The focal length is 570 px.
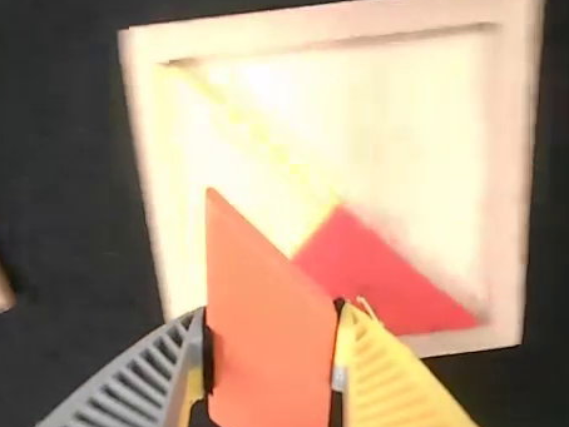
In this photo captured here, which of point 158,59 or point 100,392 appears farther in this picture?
point 158,59

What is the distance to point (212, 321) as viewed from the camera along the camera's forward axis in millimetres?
117

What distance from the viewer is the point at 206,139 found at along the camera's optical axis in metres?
0.178

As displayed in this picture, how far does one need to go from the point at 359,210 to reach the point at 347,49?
0.051 metres

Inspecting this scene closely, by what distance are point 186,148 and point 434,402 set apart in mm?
112

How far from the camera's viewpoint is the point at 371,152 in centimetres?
18.5

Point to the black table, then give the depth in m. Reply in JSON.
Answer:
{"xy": [19, 18], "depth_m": 0.168}

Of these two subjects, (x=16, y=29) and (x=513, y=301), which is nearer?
(x=16, y=29)

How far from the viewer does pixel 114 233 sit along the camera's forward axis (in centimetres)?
18.7

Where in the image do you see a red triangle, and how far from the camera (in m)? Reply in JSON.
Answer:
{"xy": [382, 276], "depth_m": 0.194}

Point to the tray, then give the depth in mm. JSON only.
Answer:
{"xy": [332, 20], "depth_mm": 172}

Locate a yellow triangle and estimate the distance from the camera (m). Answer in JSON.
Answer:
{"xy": [232, 157], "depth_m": 0.181}

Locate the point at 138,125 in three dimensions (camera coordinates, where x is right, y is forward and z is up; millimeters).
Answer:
(-46, 177, 27)

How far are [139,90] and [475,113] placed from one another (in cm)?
10.4

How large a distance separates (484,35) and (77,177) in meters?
0.133

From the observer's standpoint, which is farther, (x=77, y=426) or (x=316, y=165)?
(x=316, y=165)

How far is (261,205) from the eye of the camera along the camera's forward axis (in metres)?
0.186

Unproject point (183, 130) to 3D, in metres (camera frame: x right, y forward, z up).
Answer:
(-0.031, 0.177, 0.026)

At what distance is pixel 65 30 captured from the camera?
170mm

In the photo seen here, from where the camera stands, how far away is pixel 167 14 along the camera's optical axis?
0.559 ft

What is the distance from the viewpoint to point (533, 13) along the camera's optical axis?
17.5cm
